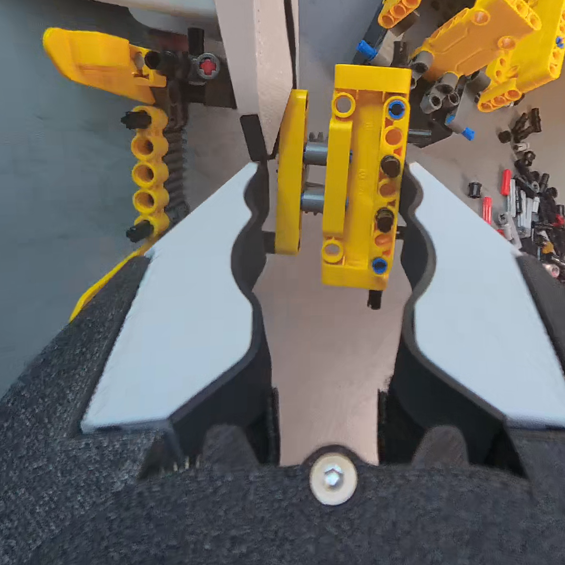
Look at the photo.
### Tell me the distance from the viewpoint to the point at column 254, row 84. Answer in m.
0.111 metres.

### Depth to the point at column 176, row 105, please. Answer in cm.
12.8 centimetres.

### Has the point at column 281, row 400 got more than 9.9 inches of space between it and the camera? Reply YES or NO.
NO.

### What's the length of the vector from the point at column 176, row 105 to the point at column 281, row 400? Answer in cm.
12.3 centimetres.

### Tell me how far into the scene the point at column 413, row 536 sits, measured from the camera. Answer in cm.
5.1 centimetres.

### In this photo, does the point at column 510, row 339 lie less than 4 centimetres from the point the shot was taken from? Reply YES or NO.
NO.

